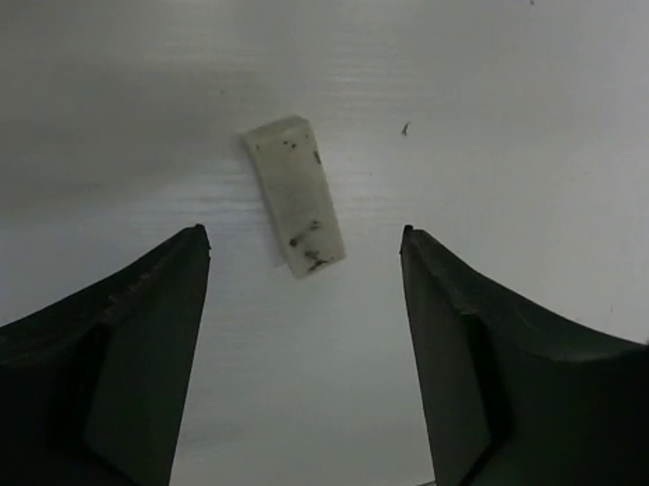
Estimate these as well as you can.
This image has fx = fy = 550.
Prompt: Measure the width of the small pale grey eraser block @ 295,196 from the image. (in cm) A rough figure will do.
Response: Approximately 2 cm.

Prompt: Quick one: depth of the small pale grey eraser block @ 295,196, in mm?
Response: Close to 179 mm.

